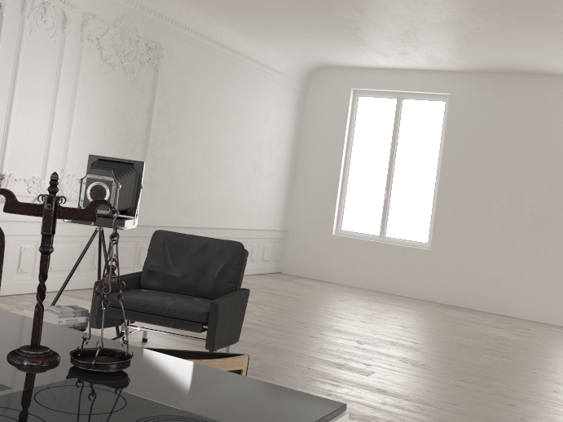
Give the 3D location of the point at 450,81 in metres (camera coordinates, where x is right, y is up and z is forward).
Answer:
(2.82, 2.18, 12.03)

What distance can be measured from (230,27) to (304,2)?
172cm

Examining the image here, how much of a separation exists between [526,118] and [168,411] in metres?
10.9

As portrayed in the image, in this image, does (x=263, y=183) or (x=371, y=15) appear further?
(x=263, y=183)

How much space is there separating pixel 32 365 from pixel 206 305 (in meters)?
3.59

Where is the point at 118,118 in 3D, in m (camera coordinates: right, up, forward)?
(-1.95, 1.11, 8.52)

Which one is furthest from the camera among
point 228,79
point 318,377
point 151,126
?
point 228,79

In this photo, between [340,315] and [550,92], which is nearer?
[340,315]

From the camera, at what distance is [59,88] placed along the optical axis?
7.55 metres

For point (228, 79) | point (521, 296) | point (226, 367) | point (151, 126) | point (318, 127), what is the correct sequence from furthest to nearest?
point (318, 127) → point (521, 296) → point (228, 79) → point (151, 126) → point (226, 367)

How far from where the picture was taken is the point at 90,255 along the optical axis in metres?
8.39

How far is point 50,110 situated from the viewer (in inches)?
296

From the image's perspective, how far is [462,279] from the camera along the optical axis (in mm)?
11840

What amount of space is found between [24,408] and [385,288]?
11.2 m

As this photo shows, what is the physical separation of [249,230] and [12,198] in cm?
1003

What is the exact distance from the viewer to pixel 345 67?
12.8m

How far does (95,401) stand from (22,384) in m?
0.19

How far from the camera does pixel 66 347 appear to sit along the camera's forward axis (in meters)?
2.02

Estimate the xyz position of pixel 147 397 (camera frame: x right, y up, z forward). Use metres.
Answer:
(-0.31, -0.43, 1.68)

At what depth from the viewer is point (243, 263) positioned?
6.00 meters

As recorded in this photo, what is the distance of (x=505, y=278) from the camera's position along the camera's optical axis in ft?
37.9

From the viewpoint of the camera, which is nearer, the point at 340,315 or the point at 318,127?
the point at 340,315

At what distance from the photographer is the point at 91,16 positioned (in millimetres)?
7806
